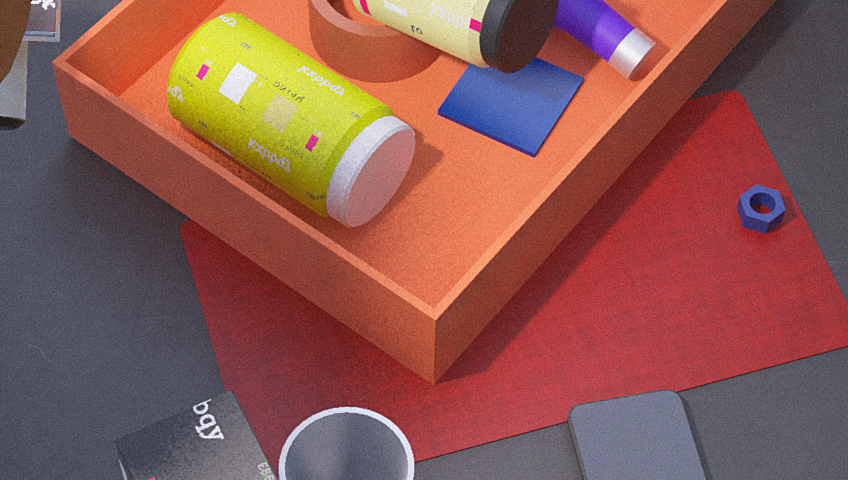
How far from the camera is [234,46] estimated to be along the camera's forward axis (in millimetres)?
1153

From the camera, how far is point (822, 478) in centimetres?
108.8

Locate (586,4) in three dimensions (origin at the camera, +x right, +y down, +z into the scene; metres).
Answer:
(0.107, -0.155, 1.227)

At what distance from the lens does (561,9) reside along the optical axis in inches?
48.31

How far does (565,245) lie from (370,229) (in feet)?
0.404

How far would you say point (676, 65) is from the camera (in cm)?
117.5

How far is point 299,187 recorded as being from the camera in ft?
3.729

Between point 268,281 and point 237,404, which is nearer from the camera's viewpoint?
point 237,404

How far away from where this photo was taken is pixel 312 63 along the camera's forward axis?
1.158 m

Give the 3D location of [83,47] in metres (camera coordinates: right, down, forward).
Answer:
(-0.212, -0.120, 1.164)

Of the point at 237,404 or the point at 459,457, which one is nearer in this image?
the point at 237,404

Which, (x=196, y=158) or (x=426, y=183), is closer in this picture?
(x=196, y=158)

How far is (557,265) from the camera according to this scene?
1165mm

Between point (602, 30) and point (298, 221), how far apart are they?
265mm

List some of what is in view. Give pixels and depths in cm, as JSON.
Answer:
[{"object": "nut", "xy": [765, 200], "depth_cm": 118.8}]

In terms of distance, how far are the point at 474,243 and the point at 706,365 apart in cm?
16.3

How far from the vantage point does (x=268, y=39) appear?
1164 millimetres

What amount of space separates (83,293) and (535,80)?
0.327m
